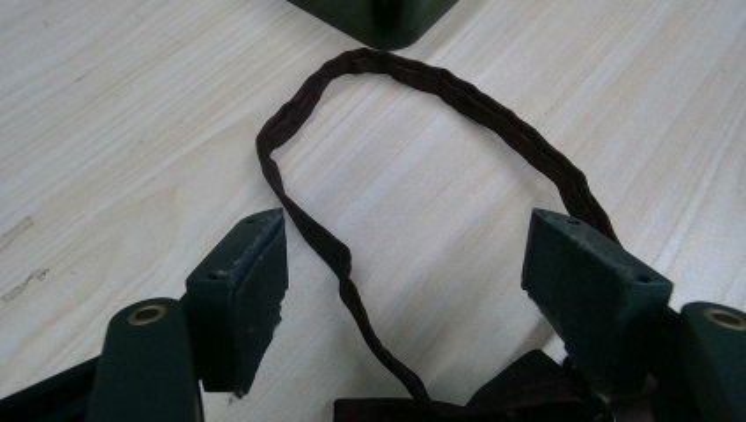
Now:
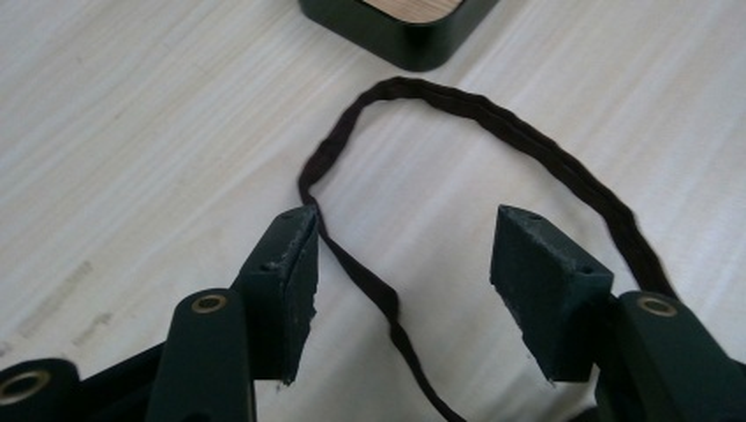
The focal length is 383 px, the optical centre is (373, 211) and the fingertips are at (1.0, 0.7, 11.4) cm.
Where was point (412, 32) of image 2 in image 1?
[380, 10]
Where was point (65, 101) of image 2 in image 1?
[26, 61]
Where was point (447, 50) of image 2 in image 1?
[415, 32]
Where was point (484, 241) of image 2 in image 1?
[442, 207]
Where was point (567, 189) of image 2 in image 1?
[525, 161]
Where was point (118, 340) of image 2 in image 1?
[53, 296]
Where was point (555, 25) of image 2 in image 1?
[518, 16]
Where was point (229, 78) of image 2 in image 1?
[199, 47]
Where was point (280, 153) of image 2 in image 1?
[244, 119]
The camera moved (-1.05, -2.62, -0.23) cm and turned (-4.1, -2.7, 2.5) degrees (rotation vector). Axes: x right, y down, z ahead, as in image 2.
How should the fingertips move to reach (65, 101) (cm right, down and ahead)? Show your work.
Same point in image 1: (26, 61)
Lens distortion: small
Without the rotation = (26, 61) rotated by (4.1, 2.7, -2.5) degrees = (42, 50)
Shift in y = 50 - 101 = -51 px
Pixels from centre = 50 - 211 = -161 px
Depth = (focal length * move down - pixels from centre * move ahead) / shift = (383 * (-2.62) - (-161) * (-0.23)) / (-51) = (-1003.46 - 37.03) / (-51) = -1040.49 / (-51) = 20.4 cm
Right of the camera ≈ -16.6 cm
Down from the camera ≈ -5.9 cm
Offset = (right, down, depth) - fingertips = (-16.6, -5.9, 20.4) - (1.0, 0.7, 11.4) = (-17.6, -6.6, 9.0) cm
Would the fingertips close on that exact spot? no
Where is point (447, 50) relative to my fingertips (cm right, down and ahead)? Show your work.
Same point in image 1: (415, 32)
Lens distortion: small
Without the rotation = (415, 32) rotated by (4.1, 2.7, -2.5) degrees = (426, -6)
Shift in y = -6 - 50 = -56 px
Pixels from centre = -6 - 211 = -217 px
Depth = (focal length * move down - pixels from centre * move ahead) / shift = (383 * (-2.62) - (-217) * (-0.23)) / (-56) = (-1003.46 - 49.91) / (-56) = -1053.37 / (-56) = 18.8 cm
Right of the camera = (x - centre x) * depth / focal length = (447 - 373) * 18.8 / 383 = 3.6 cm
Down from the camera = (y - centre y) * depth / focal length = (50 - 211) * 18.8 / 383 = -7.9 cm
Offset = (right, down, depth) - fingertips = (3.6, -7.9, 18.8) - (1.0, 0.7, 11.4) = (2.6, -8.6, 7.4) cm
Would the fingertips close on that exact spot? no
